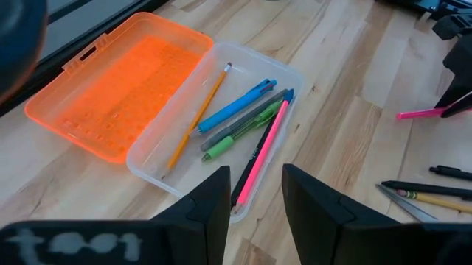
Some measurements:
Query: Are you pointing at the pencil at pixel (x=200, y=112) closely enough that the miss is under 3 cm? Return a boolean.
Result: false
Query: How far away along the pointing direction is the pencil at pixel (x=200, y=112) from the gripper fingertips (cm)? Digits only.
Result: 19.8
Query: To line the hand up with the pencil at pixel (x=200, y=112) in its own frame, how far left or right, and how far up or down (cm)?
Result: left by 5.7, down by 2.2
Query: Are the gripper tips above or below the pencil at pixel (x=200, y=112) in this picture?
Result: below
